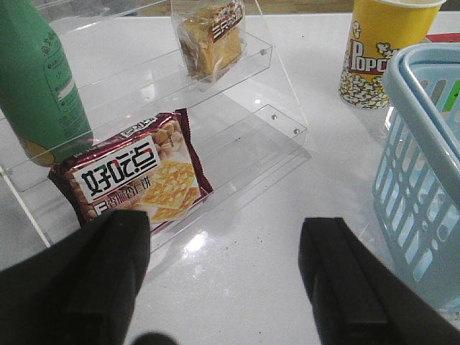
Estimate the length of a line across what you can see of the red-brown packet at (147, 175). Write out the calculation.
True size ≈ 13.7 cm
Endpoints: (75, 212), (195, 152)
Size in the image = √((195 - 75)² + (212 - 152)²) = 134 px
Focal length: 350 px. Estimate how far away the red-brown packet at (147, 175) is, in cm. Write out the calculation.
Depth = focal length · true size / size in the image = 350 · 13.7 / 134 = 35.8 cm
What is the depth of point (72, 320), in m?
0.07
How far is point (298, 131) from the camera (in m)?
0.54
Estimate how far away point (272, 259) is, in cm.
39.0
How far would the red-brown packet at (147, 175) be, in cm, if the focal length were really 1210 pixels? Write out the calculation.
Depth = focal length · true size / size in the image = 1210 · 13.7 / 134 = 123.7 cm
